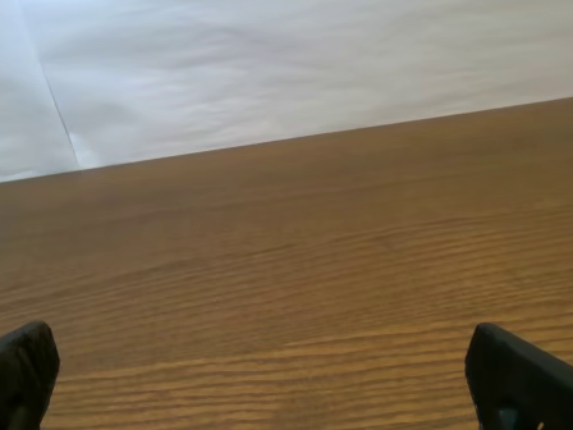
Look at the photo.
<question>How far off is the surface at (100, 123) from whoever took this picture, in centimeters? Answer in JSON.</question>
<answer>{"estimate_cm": 59}</answer>
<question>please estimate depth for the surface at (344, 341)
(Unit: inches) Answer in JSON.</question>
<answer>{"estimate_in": 13}</answer>
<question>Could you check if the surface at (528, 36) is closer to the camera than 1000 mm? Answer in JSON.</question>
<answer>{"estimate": true}</answer>
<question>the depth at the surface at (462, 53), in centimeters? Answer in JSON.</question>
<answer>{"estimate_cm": 62}</answer>
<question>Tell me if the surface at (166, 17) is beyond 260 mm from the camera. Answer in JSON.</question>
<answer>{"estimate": true}</answer>
